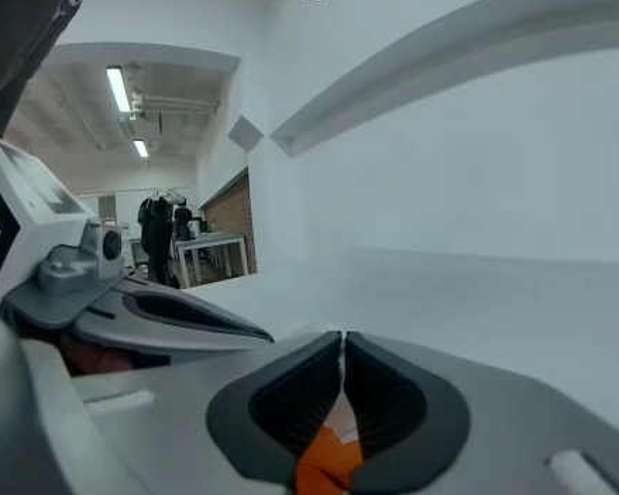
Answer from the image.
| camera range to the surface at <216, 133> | 3.16 metres |
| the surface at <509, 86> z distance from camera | 0.33 metres |
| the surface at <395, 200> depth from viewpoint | 0.78 metres |
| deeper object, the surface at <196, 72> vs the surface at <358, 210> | the surface at <196, 72> |
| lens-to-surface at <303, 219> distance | 1.41 metres |
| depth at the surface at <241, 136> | 1.47 metres |
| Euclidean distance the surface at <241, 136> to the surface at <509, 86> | 1.61 metres |
